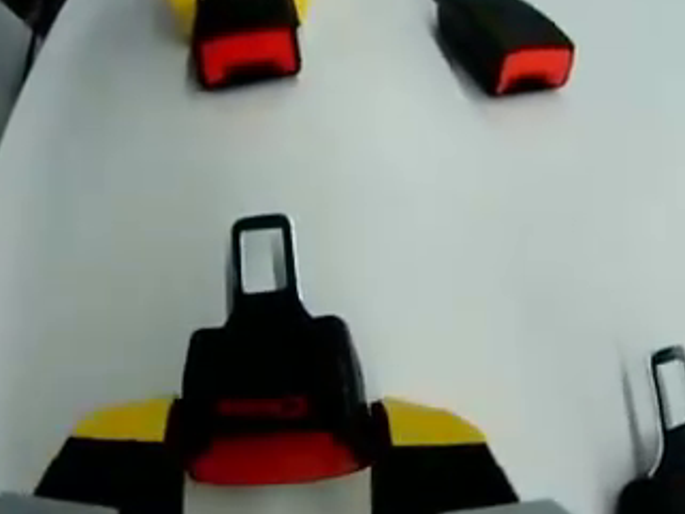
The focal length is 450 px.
<question>I'd like the distance from the camera to the spot at pixel [301, 47].</question>
<answer>22.0 centimeters</answer>
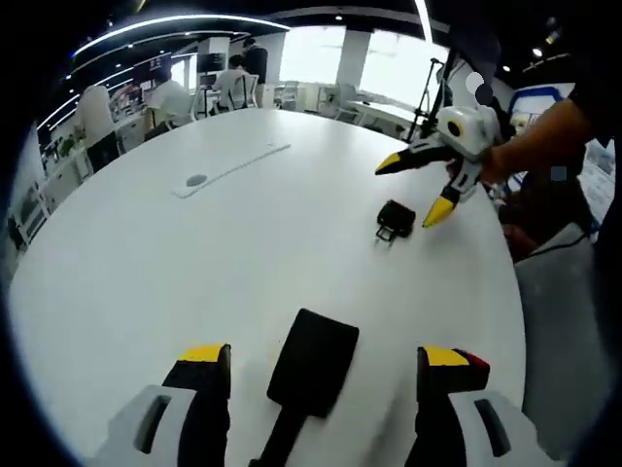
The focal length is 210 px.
<question>I'd like the distance from the camera to the spot at pixel [305, 292].</question>
<answer>19.8 centimeters</answer>
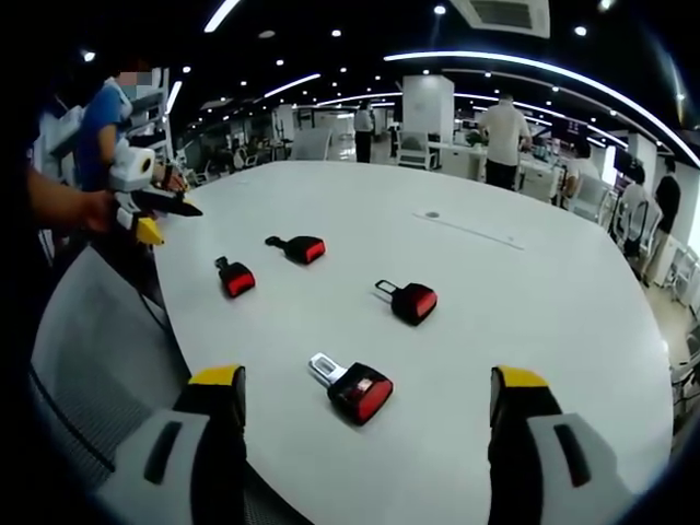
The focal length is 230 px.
<question>I'd like the distance from the camera to the spot at pixel [398, 398].</question>
<answer>20.0 centimeters</answer>
